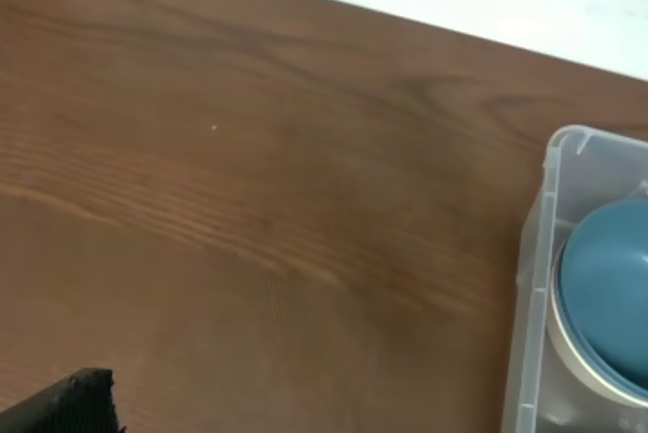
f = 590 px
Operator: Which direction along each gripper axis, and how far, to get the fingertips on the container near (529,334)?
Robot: 10.0 cm to the right, 19.8 cm down, 24.9 cm forward
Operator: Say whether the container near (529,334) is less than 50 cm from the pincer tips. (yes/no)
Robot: yes
